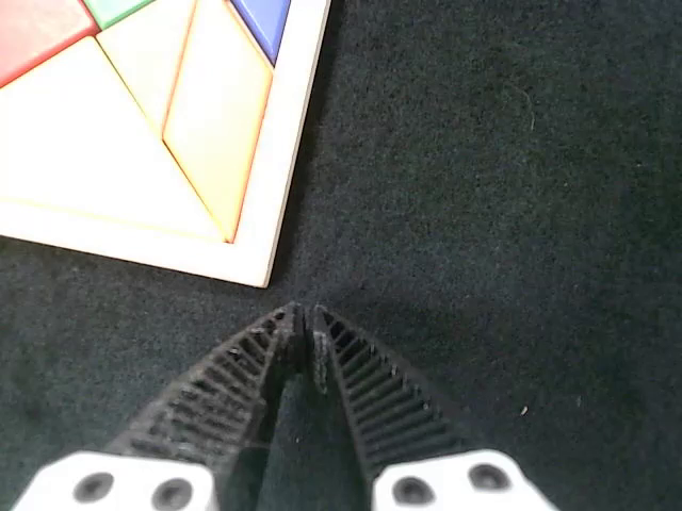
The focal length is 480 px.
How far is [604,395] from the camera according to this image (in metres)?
0.14

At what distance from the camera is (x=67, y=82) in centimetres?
14.0

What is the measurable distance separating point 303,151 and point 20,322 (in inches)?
3.65

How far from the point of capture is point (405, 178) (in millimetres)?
141

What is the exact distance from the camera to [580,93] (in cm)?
14.3

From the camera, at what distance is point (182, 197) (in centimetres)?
13.4

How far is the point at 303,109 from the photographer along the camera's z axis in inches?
5.48

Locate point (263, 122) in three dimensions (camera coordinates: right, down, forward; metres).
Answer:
(-0.020, -0.036, 0.139)

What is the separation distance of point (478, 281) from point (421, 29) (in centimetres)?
7.7

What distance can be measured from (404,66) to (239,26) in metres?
0.05

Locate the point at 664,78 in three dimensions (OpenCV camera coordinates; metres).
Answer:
(0.099, -0.051, 0.145)

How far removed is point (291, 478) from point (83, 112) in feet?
0.39

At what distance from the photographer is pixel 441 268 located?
13.9cm

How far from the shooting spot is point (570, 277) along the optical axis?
0.452ft

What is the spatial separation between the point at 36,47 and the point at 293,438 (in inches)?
5.34

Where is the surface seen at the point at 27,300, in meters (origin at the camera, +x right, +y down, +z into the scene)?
(-0.086, 0.015, 0.136)

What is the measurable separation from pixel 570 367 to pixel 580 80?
3.28 inches

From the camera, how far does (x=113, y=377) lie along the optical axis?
0.442ft
